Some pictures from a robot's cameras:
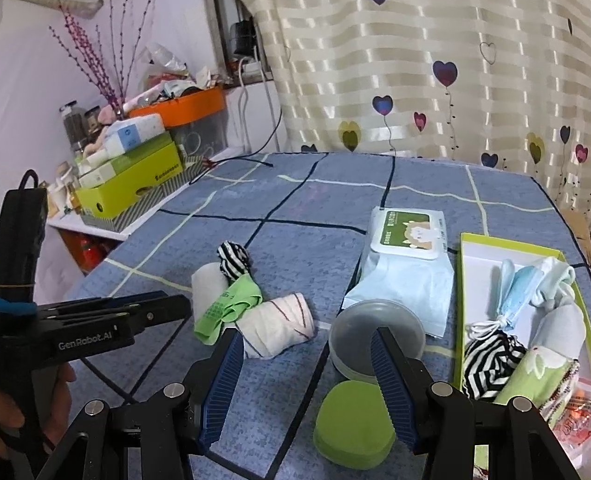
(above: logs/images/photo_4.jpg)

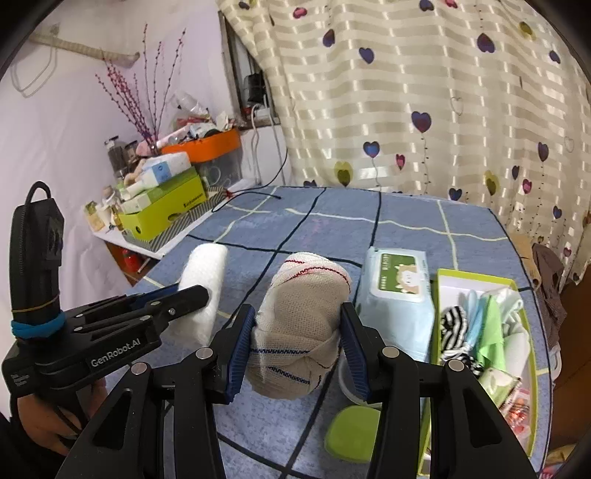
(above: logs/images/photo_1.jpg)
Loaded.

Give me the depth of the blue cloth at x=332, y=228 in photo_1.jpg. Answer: Approximately 46.8 centimeters.
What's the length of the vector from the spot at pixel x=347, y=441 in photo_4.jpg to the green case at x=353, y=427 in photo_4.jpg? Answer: Approximately 0.9 centimeters.
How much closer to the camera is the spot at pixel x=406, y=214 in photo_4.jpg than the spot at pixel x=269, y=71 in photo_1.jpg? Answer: 18.3 centimeters.
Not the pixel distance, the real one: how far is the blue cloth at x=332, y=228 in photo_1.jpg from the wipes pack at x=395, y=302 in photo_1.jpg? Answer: Approximately 27.0 centimeters.
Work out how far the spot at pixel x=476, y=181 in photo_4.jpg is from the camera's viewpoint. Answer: Approximately 47.5 centimeters.
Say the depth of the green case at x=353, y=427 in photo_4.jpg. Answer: Approximately 13.6 centimeters.
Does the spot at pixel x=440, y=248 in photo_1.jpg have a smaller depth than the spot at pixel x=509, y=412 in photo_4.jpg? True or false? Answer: False.
